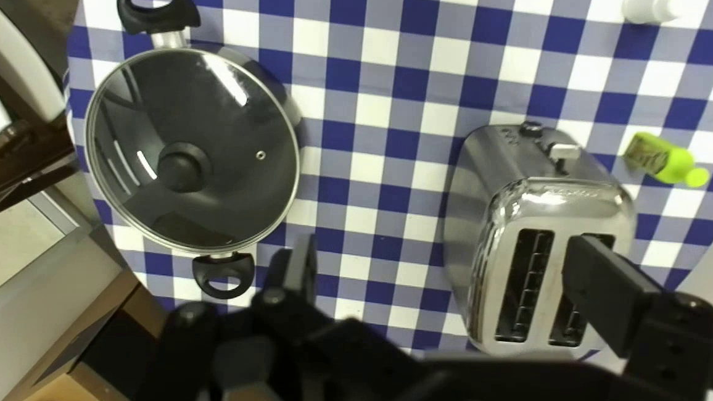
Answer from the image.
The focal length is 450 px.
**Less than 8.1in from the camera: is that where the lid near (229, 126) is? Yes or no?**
no

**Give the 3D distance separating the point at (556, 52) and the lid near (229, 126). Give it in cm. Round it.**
39

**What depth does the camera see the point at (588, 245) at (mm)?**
148

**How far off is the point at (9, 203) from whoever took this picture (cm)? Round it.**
112

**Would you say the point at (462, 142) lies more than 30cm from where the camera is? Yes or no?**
yes

